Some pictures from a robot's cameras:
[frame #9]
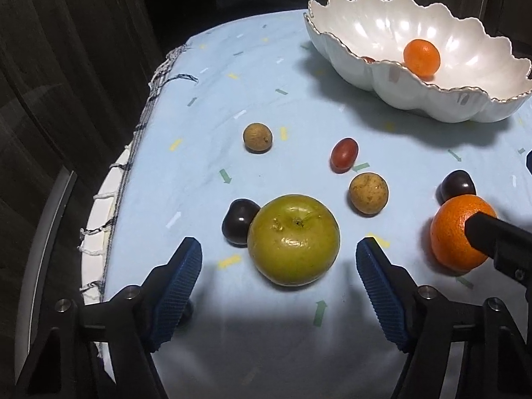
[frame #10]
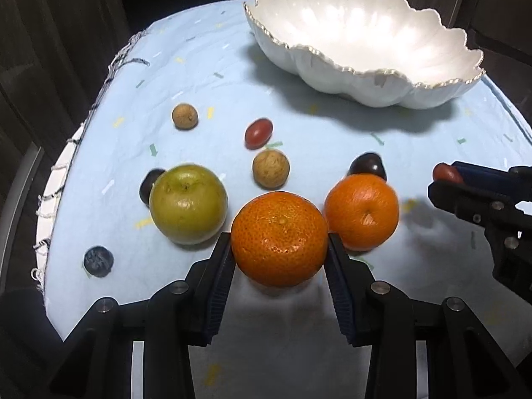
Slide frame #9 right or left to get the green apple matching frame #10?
Left

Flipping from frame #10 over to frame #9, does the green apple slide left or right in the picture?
Right

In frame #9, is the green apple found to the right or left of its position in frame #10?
Right

